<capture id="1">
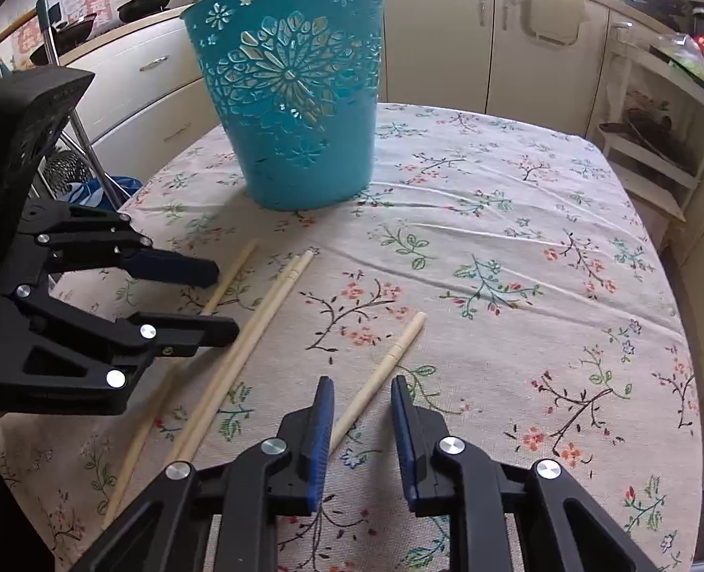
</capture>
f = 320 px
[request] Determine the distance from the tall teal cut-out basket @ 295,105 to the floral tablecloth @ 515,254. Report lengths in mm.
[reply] It comes to 157mm.
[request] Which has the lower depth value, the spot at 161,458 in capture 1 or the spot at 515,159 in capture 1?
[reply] The closer one is the spot at 161,458 in capture 1.
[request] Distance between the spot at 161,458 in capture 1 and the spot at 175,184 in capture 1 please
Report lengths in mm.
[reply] Roughly 267mm in a straight line.
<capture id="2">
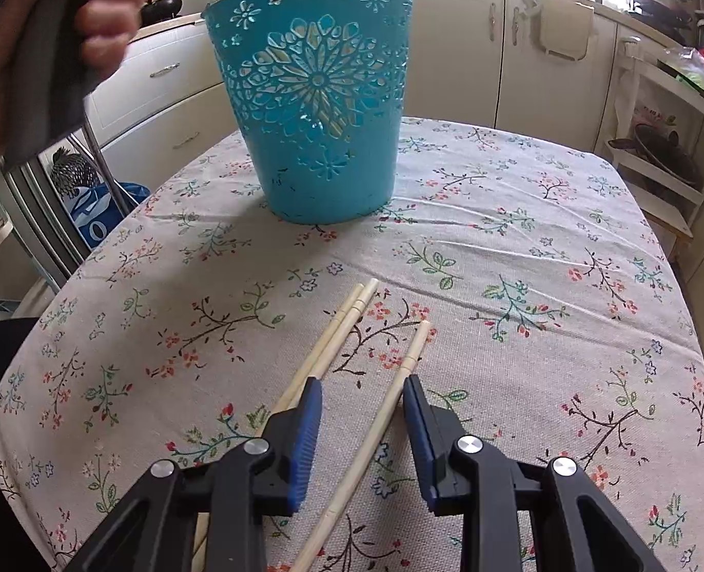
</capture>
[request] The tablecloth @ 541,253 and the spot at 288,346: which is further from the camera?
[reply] The tablecloth @ 541,253 is deeper.
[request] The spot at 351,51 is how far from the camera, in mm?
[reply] Roughly 129mm.
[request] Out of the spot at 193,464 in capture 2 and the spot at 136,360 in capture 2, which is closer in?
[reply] The spot at 193,464 in capture 2 is in front.
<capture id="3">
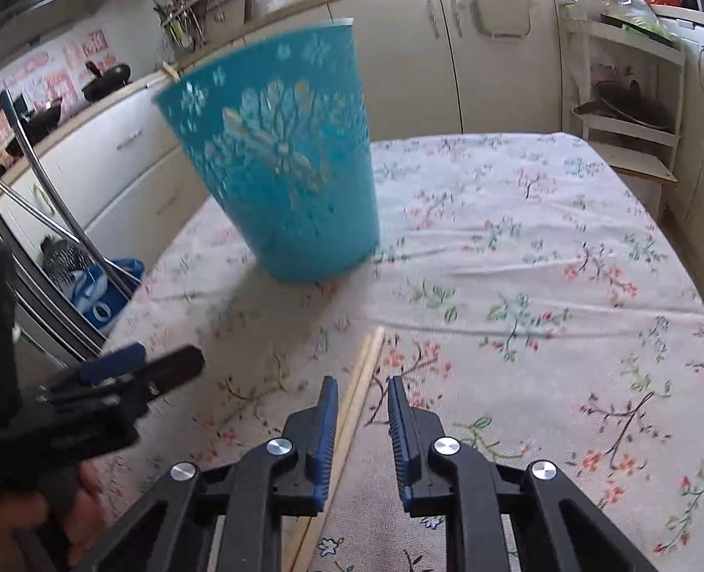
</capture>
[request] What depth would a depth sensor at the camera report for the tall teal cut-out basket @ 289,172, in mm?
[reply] Roughly 162mm.
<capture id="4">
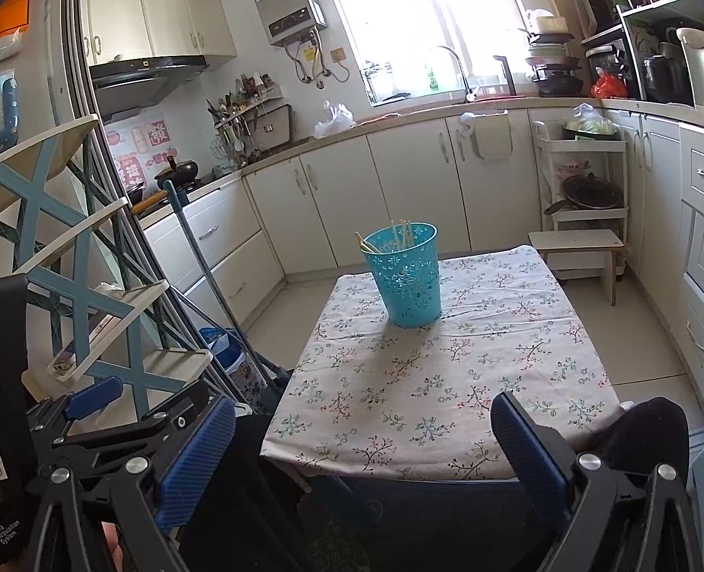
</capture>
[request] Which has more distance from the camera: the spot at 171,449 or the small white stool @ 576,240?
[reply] The small white stool @ 576,240 sits farther back.
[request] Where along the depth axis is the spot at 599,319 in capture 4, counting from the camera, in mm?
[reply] I'd say 925mm.
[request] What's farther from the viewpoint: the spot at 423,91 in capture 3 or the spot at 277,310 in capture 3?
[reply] The more distant is the spot at 423,91 in capture 3.
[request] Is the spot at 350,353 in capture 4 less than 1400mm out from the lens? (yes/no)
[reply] Yes
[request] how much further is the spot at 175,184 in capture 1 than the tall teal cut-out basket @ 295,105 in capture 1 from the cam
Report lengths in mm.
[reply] Roughly 122mm.
